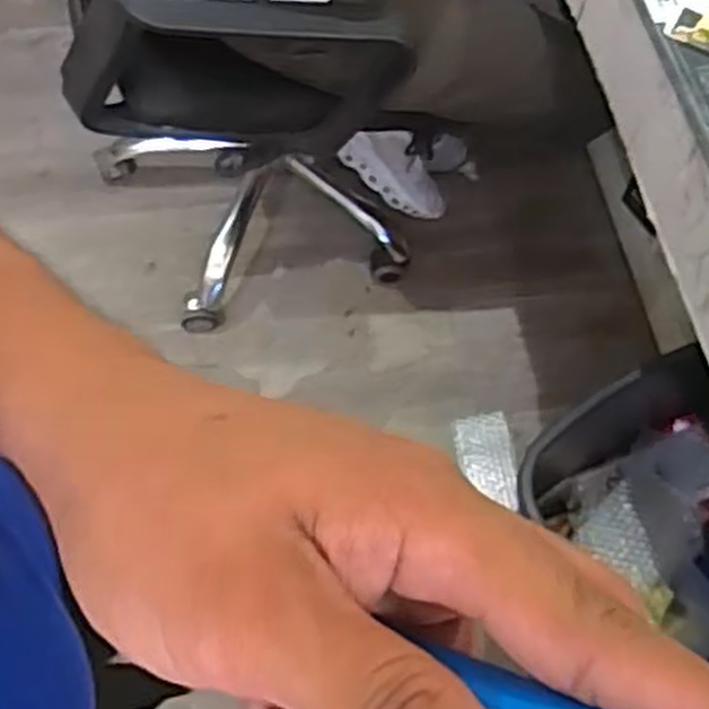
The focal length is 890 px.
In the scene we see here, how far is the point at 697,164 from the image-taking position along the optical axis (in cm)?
72.0

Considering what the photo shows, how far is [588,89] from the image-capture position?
1.000m

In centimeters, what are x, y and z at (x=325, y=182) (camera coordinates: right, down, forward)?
(-4.9, -29.3, 148.2)

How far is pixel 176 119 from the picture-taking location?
1.059 metres

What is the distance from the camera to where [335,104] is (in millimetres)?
1018

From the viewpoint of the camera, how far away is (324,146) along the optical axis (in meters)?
1.055

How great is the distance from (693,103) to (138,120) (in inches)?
25.17

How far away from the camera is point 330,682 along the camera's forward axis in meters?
0.177

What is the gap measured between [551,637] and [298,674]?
47mm

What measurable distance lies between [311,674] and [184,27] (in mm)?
785

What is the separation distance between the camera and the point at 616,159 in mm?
1376

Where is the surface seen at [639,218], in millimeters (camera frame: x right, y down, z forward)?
(456, -220, 1405)

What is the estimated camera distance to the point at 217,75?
1.017m

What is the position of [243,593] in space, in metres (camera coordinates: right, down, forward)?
(-0.021, 0.044, 0.178)

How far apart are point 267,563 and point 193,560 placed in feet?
0.046

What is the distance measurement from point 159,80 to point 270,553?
3.078 ft

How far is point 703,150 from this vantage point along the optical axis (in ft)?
2.334

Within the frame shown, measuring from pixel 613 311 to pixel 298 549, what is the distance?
137.7 centimetres
